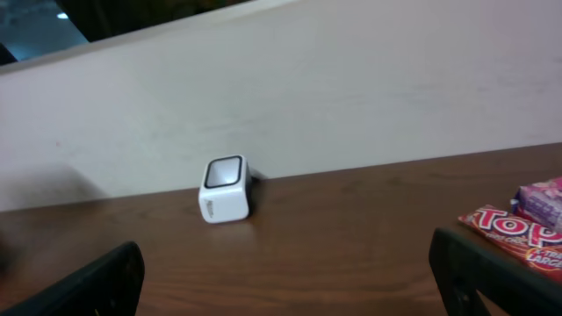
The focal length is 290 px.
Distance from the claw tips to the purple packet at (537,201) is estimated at 38.9 cm.
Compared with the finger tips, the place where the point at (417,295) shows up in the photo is lower.
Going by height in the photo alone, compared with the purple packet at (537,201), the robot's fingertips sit lower.
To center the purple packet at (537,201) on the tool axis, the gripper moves 30.5 cm right and 11.5 cm down.
